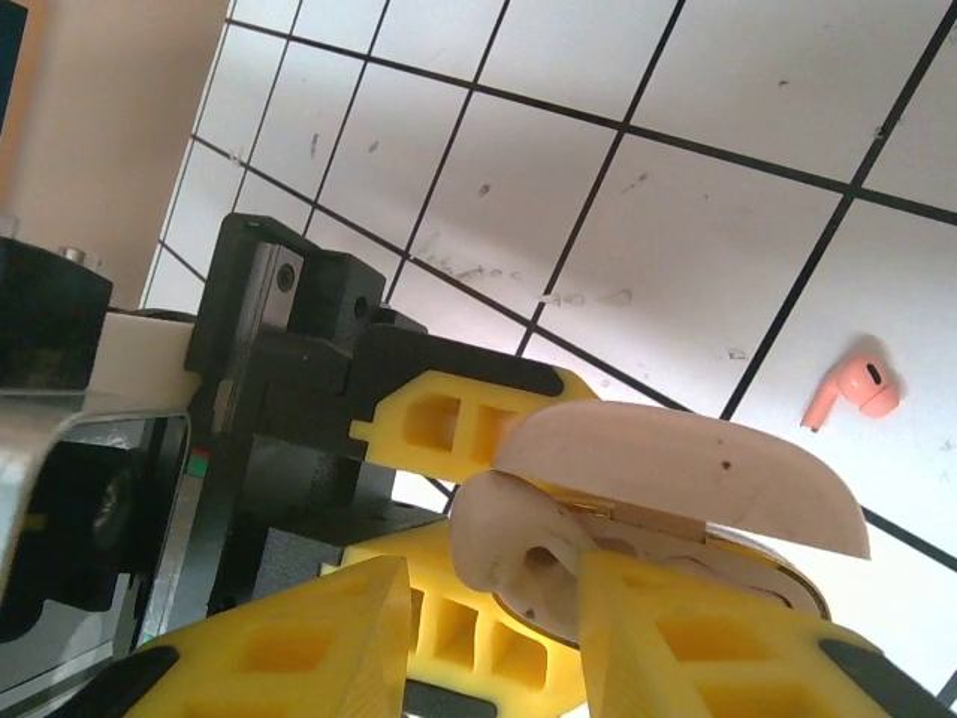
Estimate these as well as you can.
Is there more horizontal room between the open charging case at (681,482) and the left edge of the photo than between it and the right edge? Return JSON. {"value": "yes"}
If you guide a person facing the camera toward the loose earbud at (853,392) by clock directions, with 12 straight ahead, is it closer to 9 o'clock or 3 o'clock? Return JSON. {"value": "9 o'clock"}
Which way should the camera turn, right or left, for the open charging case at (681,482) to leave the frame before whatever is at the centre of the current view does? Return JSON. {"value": "left"}
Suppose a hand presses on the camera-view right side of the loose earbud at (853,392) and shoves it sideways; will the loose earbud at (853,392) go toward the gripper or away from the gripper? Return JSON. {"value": "toward the gripper"}
